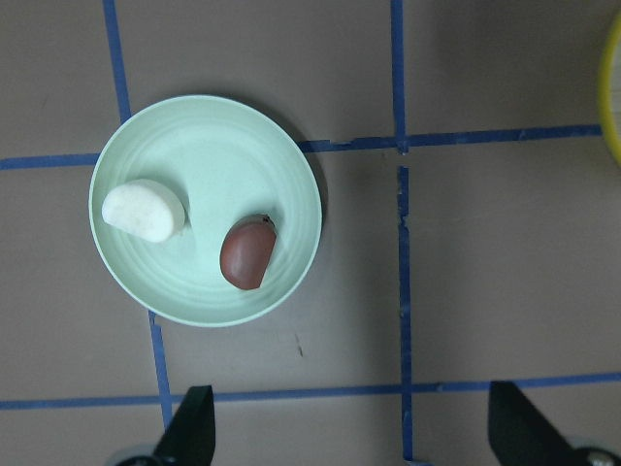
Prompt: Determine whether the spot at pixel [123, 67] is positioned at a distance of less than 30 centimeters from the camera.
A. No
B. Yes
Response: A. No

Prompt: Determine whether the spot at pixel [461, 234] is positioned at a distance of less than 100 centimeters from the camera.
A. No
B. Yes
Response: B. Yes

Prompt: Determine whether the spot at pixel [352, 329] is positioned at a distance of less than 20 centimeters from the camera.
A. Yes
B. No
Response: B. No

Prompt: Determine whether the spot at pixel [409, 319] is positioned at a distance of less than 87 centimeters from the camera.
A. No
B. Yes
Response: B. Yes

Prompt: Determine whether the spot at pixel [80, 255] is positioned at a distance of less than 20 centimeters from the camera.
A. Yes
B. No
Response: B. No

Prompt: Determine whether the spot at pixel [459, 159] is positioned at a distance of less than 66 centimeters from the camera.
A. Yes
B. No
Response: A. Yes

